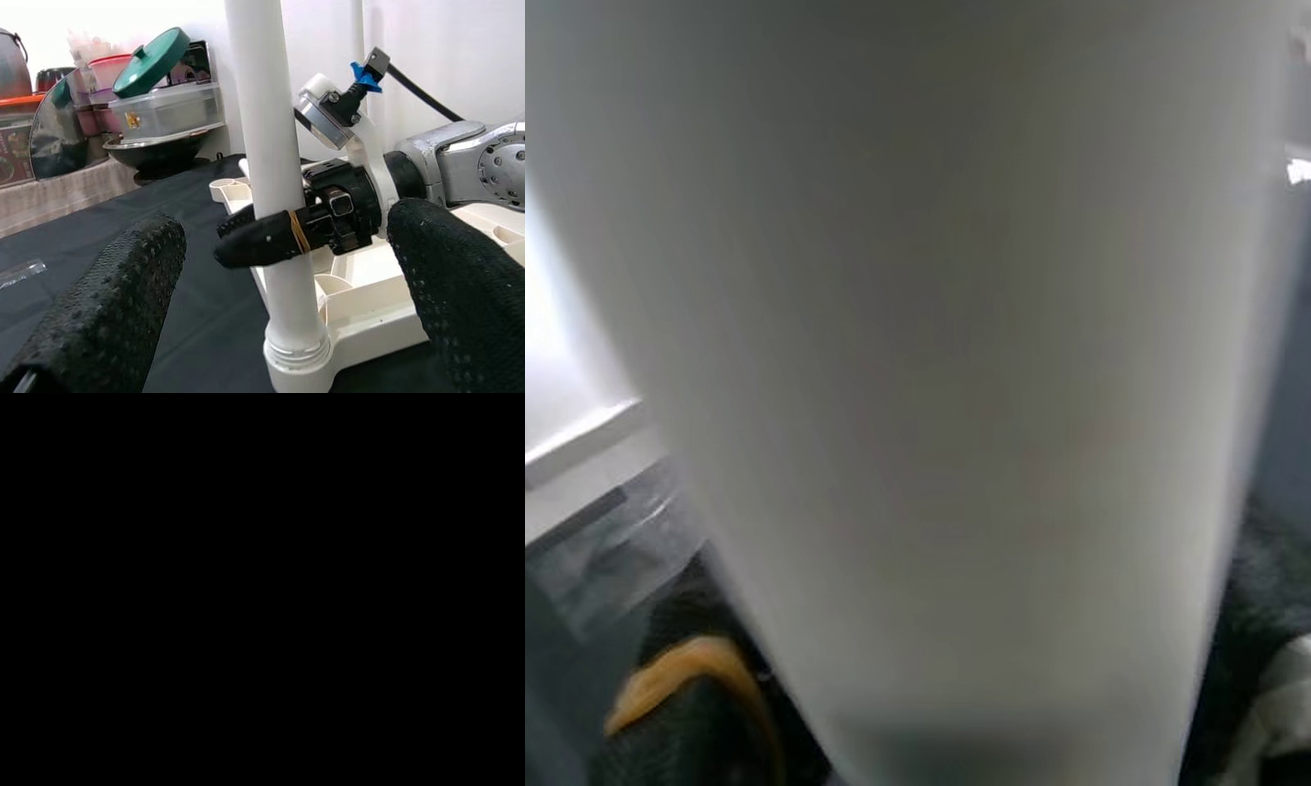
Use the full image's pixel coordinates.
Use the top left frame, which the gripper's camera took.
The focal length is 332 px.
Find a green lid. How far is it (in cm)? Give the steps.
Location: (152, 73)
Opposite edges: (116, 94), (184, 32)
Apparent size = sqrt((184 - 116)^2 + (94 - 32)^2) = 92 px
Actual size: about 26.8 cm
Distance from the camera = focal length * actual size / apparent size = 332 * 26.8 / 92 = 96.7 cm
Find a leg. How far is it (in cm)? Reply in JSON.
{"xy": [270, 180], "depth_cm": 21.0}
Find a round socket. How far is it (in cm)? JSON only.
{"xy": [299, 361], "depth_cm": 24.2}
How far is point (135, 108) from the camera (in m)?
0.974
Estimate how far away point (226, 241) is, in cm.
20.8
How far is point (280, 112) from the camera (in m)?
0.201
